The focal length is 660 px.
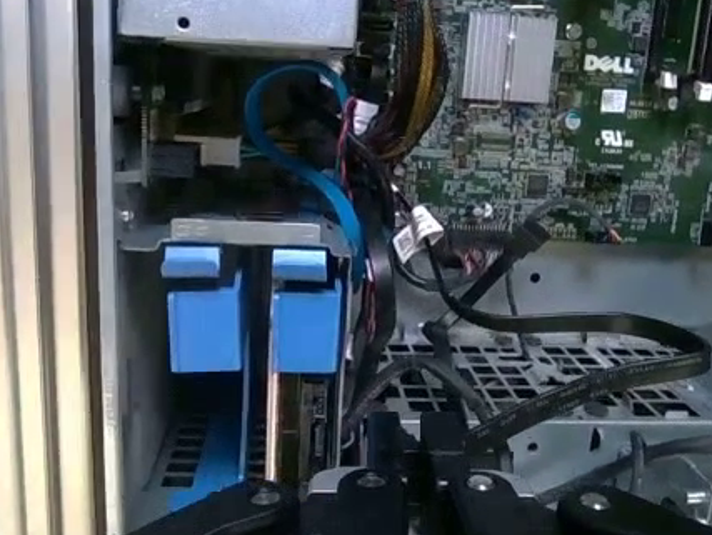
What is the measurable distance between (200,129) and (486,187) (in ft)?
0.514

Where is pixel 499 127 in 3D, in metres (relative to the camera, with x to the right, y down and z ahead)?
(0.072, -0.070, 0.328)

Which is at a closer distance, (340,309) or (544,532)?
(544,532)

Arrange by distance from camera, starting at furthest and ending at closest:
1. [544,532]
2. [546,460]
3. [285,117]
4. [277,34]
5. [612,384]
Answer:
[546,460]
[285,117]
[612,384]
[277,34]
[544,532]

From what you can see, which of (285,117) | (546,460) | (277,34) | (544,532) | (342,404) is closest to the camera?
(544,532)

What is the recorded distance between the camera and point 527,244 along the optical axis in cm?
32.2

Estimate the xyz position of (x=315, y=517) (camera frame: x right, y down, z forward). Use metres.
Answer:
(-0.007, 0.042, 0.113)

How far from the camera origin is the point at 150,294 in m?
0.236

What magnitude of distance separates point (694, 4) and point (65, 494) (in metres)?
0.415

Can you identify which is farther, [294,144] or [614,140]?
[614,140]

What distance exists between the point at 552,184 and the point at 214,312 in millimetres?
209

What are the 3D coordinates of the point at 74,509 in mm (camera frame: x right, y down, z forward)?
(-162, 139, 384)

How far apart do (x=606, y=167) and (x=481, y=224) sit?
7.1 centimetres

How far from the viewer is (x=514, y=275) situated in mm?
364

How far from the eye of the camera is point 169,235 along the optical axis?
0.652 feet

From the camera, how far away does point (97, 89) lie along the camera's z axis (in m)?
0.167

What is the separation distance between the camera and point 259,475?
0.256 m

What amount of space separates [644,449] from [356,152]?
16.4cm

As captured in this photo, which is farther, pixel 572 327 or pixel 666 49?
pixel 572 327

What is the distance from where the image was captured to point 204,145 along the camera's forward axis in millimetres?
234

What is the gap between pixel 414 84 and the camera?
0.249 meters

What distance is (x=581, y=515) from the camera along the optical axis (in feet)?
0.359
